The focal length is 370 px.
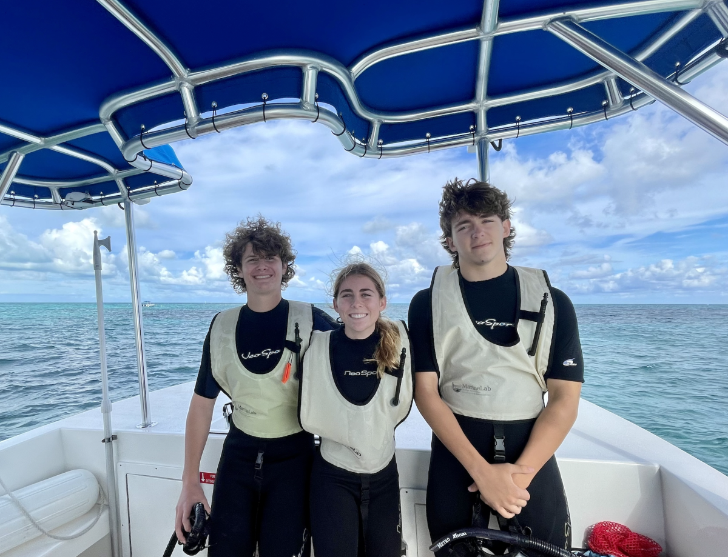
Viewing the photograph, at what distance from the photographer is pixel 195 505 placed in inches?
62.7

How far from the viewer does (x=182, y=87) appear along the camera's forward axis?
1259mm

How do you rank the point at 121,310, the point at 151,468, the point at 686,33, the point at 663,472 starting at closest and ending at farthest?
the point at 686,33 → the point at 663,472 → the point at 151,468 → the point at 121,310

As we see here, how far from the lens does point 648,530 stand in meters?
1.64

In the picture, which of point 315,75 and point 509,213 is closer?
point 315,75

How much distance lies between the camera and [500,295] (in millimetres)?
1430

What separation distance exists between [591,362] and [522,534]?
1802 cm

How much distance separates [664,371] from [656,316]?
2442 centimetres

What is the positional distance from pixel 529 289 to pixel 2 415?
12668mm

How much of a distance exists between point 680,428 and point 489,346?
10.6m

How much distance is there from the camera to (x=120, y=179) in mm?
2307

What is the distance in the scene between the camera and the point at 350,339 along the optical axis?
1.58m

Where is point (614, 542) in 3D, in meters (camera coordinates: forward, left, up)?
(1.60, -1.07, -1.13)

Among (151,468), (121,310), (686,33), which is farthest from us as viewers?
(121,310)

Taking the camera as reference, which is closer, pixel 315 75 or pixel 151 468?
pixel 315 75

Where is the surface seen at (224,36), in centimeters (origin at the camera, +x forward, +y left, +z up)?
(111, 41, 72)

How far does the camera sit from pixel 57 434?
237 cm

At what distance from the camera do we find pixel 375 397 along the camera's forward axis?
1452 mm

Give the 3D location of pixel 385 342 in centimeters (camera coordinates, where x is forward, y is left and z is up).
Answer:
(147, -8, -25)

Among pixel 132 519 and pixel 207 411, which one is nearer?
pixel 207 411

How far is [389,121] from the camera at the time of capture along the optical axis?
5.60 feet

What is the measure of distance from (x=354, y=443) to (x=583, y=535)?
1196 millimetres

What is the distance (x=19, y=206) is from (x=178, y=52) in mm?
2003
